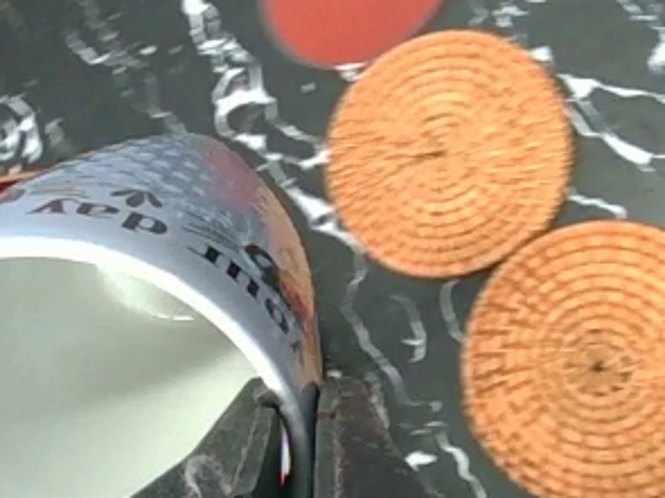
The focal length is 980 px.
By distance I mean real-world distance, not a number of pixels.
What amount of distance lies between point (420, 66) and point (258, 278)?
0.270 m

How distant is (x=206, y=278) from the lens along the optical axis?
127 mm

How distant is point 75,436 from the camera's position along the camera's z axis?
169mm

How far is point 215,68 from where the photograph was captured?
0.439 metres

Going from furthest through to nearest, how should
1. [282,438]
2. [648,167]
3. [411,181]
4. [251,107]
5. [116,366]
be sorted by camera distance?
[251,107]
[411,181]
[648,167]
[116,366]
[282,438]

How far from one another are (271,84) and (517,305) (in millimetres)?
145

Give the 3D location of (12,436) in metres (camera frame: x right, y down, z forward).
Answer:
(-0.053, 0.031, 0.161)

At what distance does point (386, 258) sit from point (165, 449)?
0.224 metres

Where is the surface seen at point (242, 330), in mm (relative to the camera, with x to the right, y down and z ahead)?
(-12, 11, 126)

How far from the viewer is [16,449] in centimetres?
16.1

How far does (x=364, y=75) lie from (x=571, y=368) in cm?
14.5

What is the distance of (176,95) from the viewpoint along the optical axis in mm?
446

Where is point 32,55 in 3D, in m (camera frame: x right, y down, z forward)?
(-0.147, -0.094, 0.484)

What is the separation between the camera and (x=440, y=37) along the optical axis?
391 millimetres

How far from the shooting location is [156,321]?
183 millimetres

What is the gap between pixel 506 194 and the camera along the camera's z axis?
1.222 feet

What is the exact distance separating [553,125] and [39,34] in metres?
0.260

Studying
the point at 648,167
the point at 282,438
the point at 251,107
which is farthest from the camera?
the point at 251,107

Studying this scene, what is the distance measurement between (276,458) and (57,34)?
1.328ft

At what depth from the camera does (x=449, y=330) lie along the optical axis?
0.382 metres

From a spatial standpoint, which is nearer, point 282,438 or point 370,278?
point 282,438

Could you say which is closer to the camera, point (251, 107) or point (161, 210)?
point (161, 210)

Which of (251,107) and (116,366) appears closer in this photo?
(116,366)
